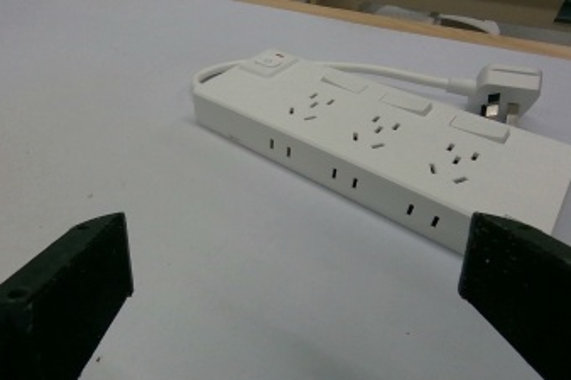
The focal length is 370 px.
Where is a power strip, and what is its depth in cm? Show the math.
Position in the image: (426, 162)
Edges: (194, 91), (558, 213)
Apparent size = √((558 - 194)² + (213 - 91)²) = 384 px
True size ≈ 21.0 cm
Distance = focal length × true size / apparent size = 370 × 21.0 / 384 = 20.2 cm
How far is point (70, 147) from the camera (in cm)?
24.3
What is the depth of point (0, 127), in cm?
26.2
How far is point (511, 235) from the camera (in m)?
0.080
